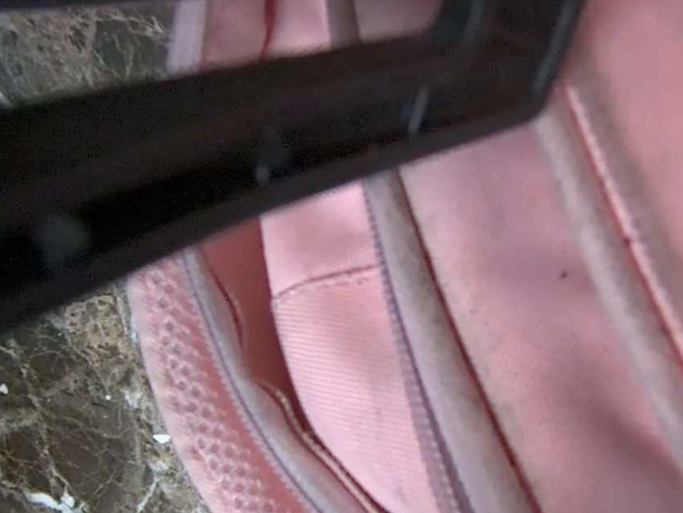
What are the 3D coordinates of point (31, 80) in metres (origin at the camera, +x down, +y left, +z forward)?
(-0.059, 0.110, 0.249)

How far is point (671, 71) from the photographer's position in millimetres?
58

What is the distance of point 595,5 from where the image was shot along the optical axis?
6.2 centimetres

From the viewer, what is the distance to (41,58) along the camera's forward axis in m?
0.25

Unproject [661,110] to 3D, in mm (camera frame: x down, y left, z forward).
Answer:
(-16, -36, 58)

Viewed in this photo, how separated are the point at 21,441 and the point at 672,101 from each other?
26.1cm

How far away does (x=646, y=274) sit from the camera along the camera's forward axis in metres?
0.06

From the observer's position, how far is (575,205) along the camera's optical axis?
6.1 cm

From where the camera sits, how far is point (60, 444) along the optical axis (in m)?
0.24

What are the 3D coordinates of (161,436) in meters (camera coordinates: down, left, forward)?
(0.064, 0.064, 0.218)

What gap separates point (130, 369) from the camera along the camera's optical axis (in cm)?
22.5

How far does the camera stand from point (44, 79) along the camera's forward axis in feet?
0.81

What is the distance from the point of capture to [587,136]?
61 millimetres
